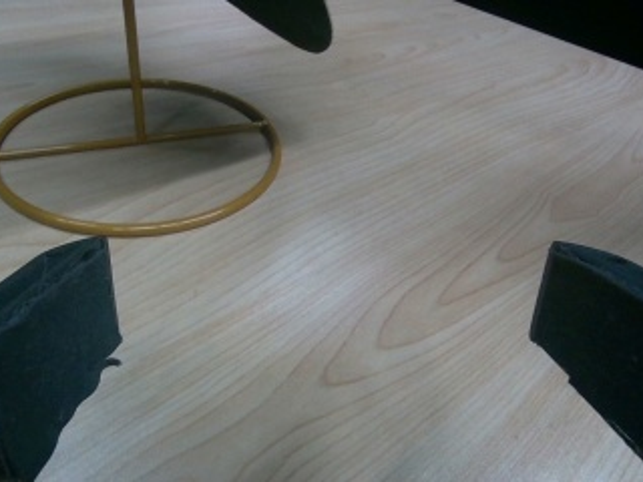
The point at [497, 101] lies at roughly 377 millimetres from the camera.
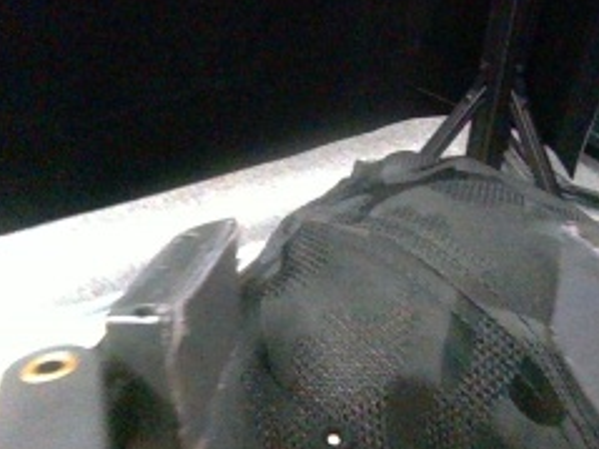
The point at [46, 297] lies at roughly 1046 millimetres from the camera.
